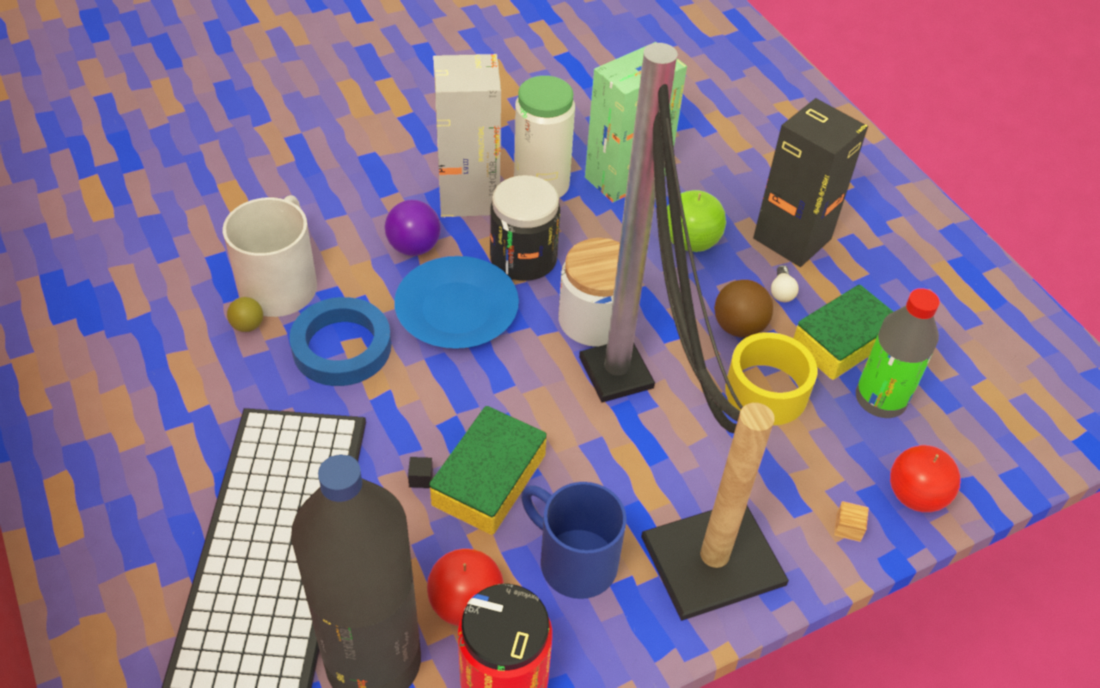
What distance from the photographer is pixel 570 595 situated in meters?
1.089

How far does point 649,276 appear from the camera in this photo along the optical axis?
1369 millimetres

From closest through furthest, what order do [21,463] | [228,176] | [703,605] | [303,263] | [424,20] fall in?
1. [703,605]
2. [21,463]
3. [303,263]
4. [228,176]
5. [424,20]

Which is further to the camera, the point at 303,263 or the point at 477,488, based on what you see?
the point at 303,263

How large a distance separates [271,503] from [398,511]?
1.009ft

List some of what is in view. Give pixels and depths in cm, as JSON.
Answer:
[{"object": "sponge", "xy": [488, 469], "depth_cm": 113.4}, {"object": "box", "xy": [467, 132], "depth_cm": 132.0}]

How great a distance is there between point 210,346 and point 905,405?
2.530 feet

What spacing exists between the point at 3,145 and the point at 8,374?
1.286ft

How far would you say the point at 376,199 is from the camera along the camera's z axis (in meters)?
1.435

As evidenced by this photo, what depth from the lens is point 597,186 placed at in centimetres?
146.1

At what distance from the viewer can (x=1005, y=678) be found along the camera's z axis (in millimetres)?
1806

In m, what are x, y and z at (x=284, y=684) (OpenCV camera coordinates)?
(-0.235, 0.302, 1.008)

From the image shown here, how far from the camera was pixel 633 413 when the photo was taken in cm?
123.7

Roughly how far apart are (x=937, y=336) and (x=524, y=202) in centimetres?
47.1

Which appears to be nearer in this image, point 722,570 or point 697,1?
point 722,570

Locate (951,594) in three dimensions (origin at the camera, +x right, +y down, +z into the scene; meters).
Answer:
(0.672, 0.419, 1.897)

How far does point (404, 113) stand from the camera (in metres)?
1.547

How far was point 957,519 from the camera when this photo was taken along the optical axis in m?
1.167
